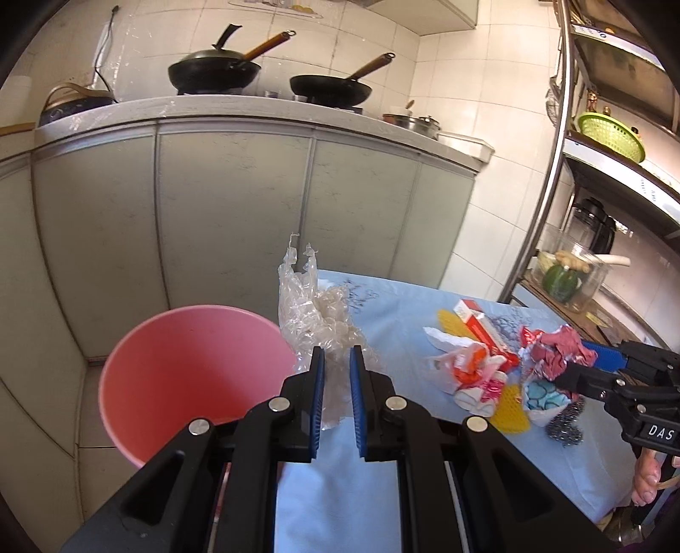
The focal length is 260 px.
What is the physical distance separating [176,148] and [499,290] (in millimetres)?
1223

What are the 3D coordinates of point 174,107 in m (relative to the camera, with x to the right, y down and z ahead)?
(-0.352, -0.388, 0.380)

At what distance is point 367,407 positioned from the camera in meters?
0.077

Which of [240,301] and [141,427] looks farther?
[240,301]

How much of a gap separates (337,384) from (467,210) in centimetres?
116.6

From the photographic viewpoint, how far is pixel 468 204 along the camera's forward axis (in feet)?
3.395

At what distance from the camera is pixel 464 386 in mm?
248

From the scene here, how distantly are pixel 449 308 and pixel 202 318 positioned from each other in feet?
1.226

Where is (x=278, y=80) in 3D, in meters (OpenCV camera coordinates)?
(-0.265, -0.918, 0.867)

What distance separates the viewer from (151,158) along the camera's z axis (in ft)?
1.391

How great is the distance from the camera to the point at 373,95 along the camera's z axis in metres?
1.102

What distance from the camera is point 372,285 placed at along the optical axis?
1.356 ft

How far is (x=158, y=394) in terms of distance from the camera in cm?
26.5

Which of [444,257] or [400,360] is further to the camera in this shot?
[444,257]

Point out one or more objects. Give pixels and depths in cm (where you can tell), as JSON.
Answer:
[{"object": "steel scourer", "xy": [563, 430]}, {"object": "crumpled clear plastic wrap", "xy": [317, 306]}, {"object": "metal shelf rack", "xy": [548, 179], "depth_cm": 42.2}, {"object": "pink bin", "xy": [187, 374], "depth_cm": 31.4}]

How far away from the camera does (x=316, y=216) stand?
2.390 ft

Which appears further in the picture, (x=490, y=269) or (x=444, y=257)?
(x=444, y=257)

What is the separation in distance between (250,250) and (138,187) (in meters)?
0.352
